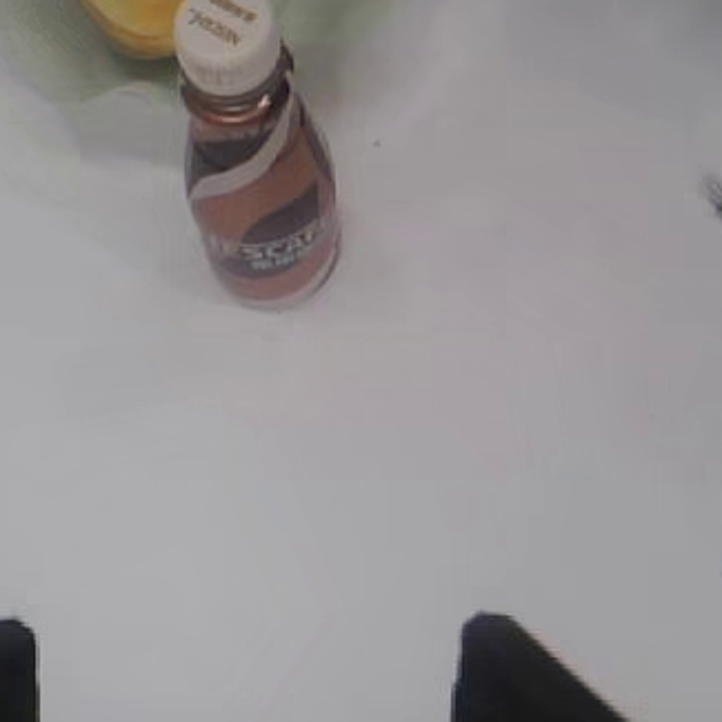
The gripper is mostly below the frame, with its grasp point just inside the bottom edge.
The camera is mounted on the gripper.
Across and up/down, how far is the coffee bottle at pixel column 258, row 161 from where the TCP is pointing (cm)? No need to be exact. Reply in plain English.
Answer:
Approximately 1 centimetre right and 2 centimetres up.
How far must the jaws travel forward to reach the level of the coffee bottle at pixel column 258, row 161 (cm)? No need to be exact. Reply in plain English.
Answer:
28 centimetres from the fingertips.
